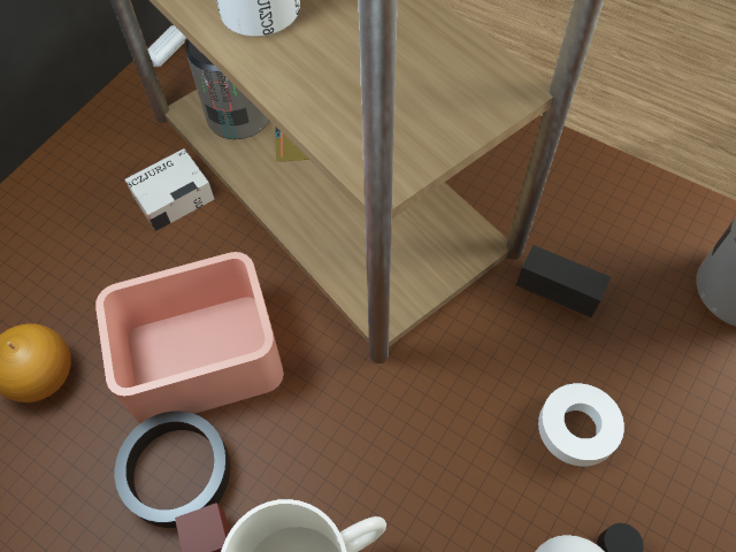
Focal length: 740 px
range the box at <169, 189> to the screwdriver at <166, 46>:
22.5 cm.
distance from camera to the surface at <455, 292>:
72.0 cm.
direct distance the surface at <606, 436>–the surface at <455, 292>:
18.7 cm.
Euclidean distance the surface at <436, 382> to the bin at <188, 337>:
24.0 cm.
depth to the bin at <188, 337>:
70.5 cm.
